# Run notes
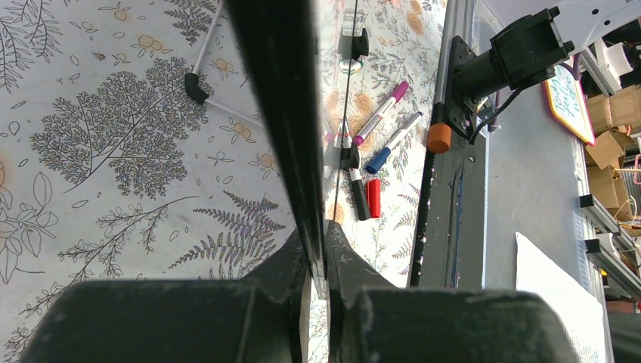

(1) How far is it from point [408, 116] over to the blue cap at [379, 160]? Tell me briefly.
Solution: About 108 mm apart.
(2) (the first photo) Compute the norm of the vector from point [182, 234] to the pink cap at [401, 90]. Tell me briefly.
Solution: ~321 mm
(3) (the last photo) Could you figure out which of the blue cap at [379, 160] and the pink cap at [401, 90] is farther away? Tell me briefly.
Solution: The pink cap is the farther one.
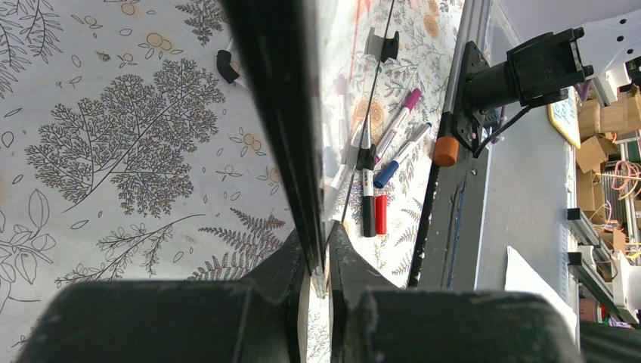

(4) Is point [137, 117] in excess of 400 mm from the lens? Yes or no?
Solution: No
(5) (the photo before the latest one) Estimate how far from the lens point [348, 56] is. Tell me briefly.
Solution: Point [348, 56] sits about 382 mm away.
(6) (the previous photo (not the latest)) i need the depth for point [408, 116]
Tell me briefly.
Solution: Somewhere near 432 mm.
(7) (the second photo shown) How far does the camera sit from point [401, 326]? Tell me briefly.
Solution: 32 mm, roughly.
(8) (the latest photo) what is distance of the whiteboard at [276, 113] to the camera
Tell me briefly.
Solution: Somewhere near 49 mm.
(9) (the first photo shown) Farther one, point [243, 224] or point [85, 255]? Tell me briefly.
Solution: Point [243, 224], I'd say.
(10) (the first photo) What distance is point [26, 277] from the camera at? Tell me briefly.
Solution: It's about 179 mm away.
